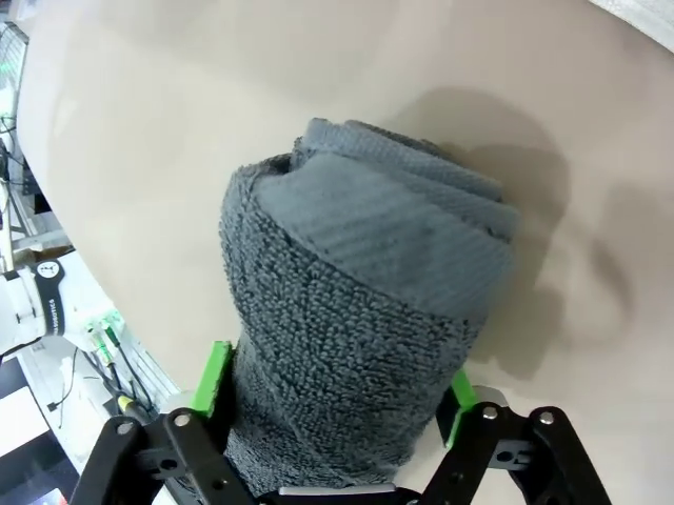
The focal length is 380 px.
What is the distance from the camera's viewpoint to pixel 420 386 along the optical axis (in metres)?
0.094

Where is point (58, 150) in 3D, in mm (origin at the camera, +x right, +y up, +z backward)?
(-303, 119, -323)

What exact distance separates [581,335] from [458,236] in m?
0.075

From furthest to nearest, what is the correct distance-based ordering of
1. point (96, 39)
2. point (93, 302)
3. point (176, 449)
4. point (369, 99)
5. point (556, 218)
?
1. point (93, 302)
2. point (96, 39)
3. point (369, 99)
4. point (556, 218)
5. point (176, 449)

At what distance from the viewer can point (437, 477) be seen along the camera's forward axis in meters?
0.075

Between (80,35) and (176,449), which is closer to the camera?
(176,449)

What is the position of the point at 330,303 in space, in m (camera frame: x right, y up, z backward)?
(-0.002, -0.010, -0.086)

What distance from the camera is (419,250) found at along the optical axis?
0.085 metres

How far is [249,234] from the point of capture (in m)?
0.089

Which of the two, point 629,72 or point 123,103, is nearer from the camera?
point 629,72

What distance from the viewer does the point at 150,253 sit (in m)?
0.245

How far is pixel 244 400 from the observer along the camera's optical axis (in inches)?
4.26

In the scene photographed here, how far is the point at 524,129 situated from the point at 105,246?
0.316 metres

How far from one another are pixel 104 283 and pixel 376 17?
30.9 centimetres

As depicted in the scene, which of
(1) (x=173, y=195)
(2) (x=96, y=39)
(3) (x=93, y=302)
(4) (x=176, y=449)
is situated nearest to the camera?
(4) (x=176, y=449)

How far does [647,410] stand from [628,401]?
0.011 metres

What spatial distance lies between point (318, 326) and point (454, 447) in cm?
4.5

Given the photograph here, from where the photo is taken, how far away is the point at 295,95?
15.8 cm

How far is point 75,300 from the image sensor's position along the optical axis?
486 mm

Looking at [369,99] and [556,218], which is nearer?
[556,218]

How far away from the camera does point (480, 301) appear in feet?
0.297

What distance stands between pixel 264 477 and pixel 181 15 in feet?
0.802

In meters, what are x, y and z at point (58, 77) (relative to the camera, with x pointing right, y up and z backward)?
(-0.310, 0.203, -0.305)
